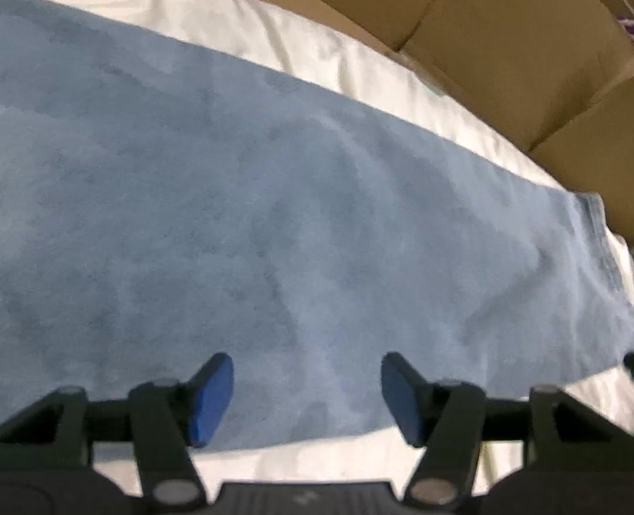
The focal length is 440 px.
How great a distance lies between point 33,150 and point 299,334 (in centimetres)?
18.6

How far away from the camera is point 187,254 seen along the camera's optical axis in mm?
229

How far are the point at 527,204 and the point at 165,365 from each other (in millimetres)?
385

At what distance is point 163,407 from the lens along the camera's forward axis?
0.09 meters

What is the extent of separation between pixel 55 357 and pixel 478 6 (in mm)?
498

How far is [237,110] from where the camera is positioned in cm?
28.4

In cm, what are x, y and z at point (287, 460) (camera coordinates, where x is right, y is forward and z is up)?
(-1.5, 21.5, -10.8)

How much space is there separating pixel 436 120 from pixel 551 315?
222 millimetres

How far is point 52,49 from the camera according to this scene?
222 millimetres

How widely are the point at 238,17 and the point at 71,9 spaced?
0.15m

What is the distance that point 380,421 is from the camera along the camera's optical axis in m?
0.25

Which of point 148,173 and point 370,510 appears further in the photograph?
point 148,173

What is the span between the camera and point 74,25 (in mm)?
230

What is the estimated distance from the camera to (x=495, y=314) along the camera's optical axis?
12.68 inches

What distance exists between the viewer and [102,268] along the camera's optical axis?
20.3cm

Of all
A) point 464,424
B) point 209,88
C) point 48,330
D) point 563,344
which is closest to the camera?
point 464,424

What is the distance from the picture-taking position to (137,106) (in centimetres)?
24.9

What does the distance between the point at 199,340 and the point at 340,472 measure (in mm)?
108

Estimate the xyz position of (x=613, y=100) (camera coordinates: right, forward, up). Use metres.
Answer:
(0.349, 0.400, 0.181)

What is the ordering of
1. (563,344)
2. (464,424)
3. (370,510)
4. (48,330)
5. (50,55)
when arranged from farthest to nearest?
(563,344), (50,55), (48,330), (464,424), (370,510)

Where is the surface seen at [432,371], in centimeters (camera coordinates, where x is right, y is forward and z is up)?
(7.6, 27.2, -7.4)

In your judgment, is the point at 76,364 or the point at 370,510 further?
the point at 76,364

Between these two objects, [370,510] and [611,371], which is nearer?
[370,510]
